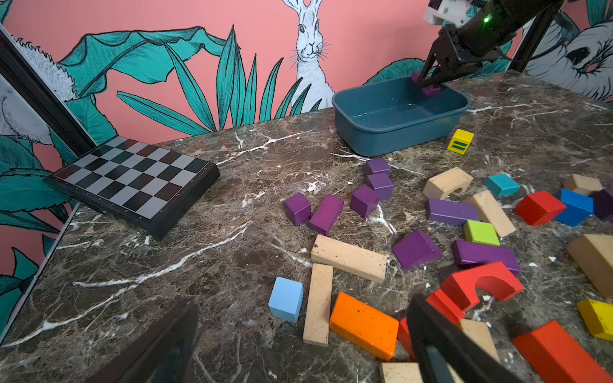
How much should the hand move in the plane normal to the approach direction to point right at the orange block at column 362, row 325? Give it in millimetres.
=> Right: 58 mm, down: 111 mm
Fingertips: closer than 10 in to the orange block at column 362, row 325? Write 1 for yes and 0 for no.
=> 1
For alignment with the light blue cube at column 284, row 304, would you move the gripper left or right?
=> Left
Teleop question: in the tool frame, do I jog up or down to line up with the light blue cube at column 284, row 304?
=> Down
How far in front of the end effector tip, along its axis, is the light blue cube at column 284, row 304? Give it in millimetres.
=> 81 mm
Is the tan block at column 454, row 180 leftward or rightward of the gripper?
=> Right
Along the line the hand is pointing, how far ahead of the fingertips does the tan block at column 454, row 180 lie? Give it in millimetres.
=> 224 mm
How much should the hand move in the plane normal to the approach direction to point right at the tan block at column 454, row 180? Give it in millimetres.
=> Right: 227 mm, down: 48 mm
